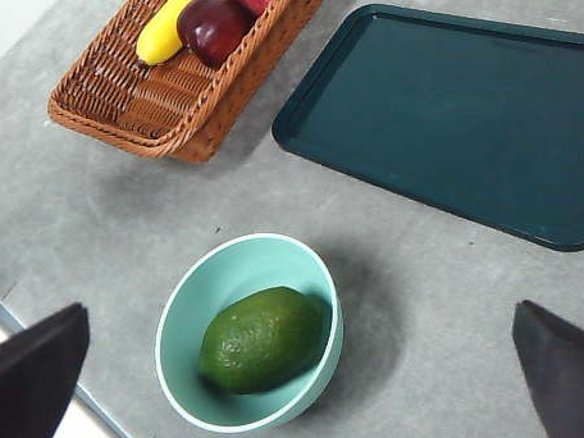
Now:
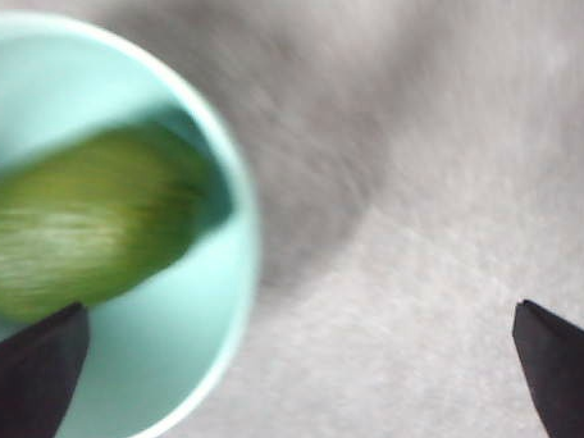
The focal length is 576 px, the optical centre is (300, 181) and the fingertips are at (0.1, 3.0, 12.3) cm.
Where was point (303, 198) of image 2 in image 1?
[369, 345]
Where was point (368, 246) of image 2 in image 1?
[405, 373]
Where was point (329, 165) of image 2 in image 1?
[384, 327]
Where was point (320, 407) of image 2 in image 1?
out of view
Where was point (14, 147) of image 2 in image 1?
[235, 299]
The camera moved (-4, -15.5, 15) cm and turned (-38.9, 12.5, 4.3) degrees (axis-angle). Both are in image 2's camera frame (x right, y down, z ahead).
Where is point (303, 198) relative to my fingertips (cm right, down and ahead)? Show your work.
In image 1: (369, 345)
Lens distortion: small
Without the rotation = (369, 345) rotated by (38.9, -12.5, -4.3) degrees = (235, -66)
Disparity in y = -66 − 198 = -264 px
Pixels from centre = -66 − 181 = -247 px
Depth = (focal length × move down − pixels from centre × move ahead) ÷ disparity = (576 × (-15.5) − (-247) × 15) ÷ (-264) = (-8928 − (-3705)) ÷ (-264) = -5223 ÷ (-264) = 19.8 cm
Right of the camera = (x − centre x) × depth ÷ focal length = (303 − 300) × 19.8 ÷ 576 = 0.1 cm
Down from the camera = (y − centre y) × depth ÷ focal length = (198 − 181) × 19.8 ÷ 576 = 0.6 cm
Offset = (right, down, depth) − fingertips = (0.1, 0.6, 19.8) − (0.1, 3.0, 12.3) = (0.0, -2.4, 7.5) cm
Between the fingers? no
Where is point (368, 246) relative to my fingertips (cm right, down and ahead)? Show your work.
In image 1: (405, 373)
Lens distortion: small
Without the rotation = (405, 373) rotated by (38.9, -12.5, -4.3) degrees = (273, -39)
Disparity in y = -39 − 246 = -285 px
Pixels from centre = -39 − 181 = -220 px
Depth = (focal length × move down − pixels from centre × move ahead) ÷ disparity = (576 × (-15.5) − (-220) × 15) ÷ (-285) = (-8928 − (-3300)) ÷ (-285) = -5628 ÷ (-285) = 19.7 cm
Right of the camera = (x − centre x) × depth ÷ focal length = (368 − 300) × 19.7 ÷ 576 = 2.3 cm
Down from the camera = (y − centre y) × depth ÷ focal length = (246 − 181) × 19.7 ÷ 576 = 2.2 cm
Offset = (right, down, depth) − fingertips = (2.3, 2.2, 19.7) − (0.1, 3.0, 12.3) = (2.2, -0.8, 7.4) cm
Between the fingers? no
